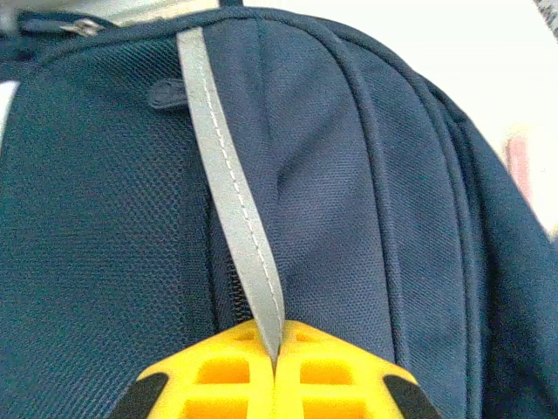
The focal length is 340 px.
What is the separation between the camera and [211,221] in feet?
0.310

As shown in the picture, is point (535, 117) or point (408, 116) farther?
point (535, 117)

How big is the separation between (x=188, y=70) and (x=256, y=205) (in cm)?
4.3

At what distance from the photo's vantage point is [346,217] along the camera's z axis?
10.5 cm

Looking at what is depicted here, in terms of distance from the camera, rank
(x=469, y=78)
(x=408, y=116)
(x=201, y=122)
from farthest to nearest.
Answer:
(x=469, y=78) → (x=408, y=116) → (x=201, y=122)

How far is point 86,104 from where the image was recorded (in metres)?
0.109

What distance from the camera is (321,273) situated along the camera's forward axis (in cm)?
10.0

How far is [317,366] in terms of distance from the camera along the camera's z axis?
72 mm

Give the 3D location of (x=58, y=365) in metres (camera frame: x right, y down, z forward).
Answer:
(-0.061, 0.043, 0.096)

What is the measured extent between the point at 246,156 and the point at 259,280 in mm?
34

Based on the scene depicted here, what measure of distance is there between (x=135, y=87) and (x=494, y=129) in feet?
1.404

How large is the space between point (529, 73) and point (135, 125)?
0.512 m

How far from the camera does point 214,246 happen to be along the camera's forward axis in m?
0.093

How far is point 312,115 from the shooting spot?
0.109 metres

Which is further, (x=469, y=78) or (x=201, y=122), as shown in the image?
(x=469, y=78)

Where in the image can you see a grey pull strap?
(228, 175)

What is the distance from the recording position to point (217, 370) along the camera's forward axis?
72mm

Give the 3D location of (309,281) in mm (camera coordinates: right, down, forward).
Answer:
(11, 20, 99)
